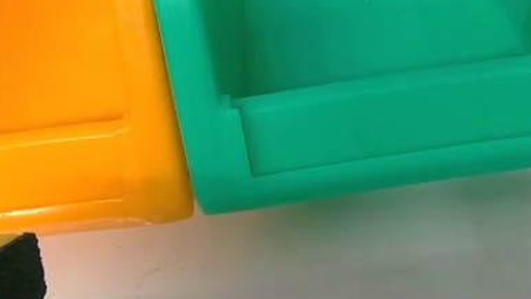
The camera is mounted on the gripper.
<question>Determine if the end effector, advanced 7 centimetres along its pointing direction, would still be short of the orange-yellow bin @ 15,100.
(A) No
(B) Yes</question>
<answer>B</answer>
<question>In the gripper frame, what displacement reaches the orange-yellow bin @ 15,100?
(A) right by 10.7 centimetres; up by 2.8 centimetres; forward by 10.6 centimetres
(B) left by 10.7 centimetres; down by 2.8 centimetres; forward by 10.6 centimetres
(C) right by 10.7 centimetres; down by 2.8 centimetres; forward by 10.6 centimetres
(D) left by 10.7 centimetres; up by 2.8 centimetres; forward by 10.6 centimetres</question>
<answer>B</answer>
